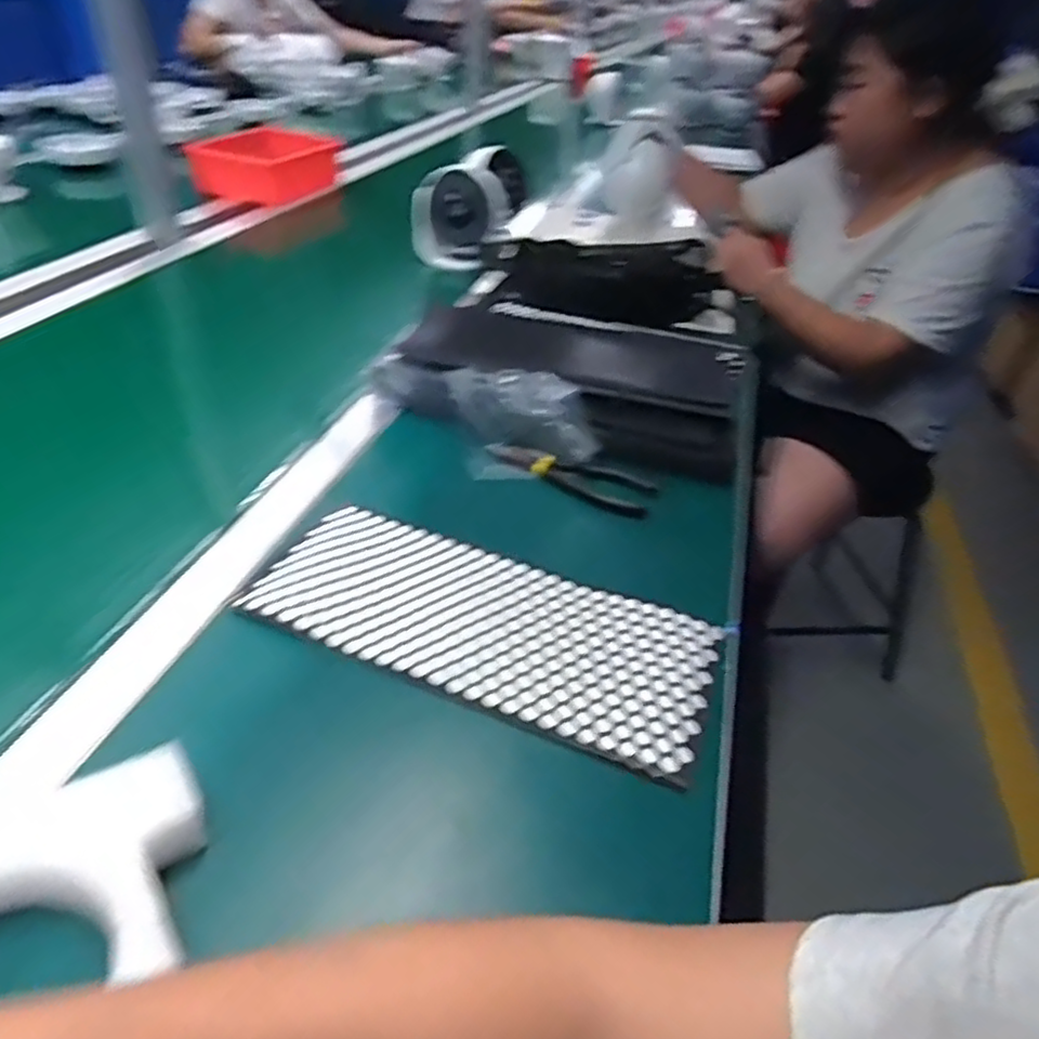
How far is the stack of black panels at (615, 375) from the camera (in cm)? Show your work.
Opposite edges: (374, 374), (734, 457)
Real size ≈ 37.0 cm
Size in pixels = √((734 - 374)² + (457 - 374)²) = 369 px
Focal length ≈ 730 px
Distance = focal length · real size / size in pixels = 730 · 37.0 / 369 = 73.2 cm
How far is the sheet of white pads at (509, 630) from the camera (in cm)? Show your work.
Opposite edges: (290, 546), (705, 710)
Real size ≈ 31.1 cm
Size in pixels = √((705 - 290)² + (710 - 546)²) = 446 px
Distance = focal length · real size / size in pixels = 730 · 31.1 / 446 = 50.9 cm
